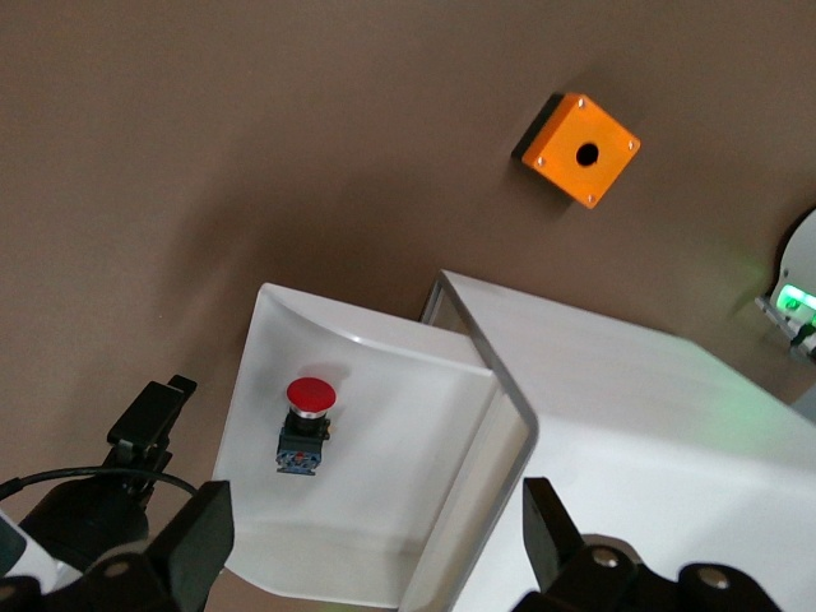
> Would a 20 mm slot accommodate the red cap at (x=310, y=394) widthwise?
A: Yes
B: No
B: No
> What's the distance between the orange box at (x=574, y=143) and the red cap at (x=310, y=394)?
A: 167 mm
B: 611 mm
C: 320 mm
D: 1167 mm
C: 320 mm
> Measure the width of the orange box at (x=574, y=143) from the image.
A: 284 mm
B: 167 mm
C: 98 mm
C: 98 mm
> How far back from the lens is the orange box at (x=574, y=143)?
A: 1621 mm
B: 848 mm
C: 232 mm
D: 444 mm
D: 444 mm
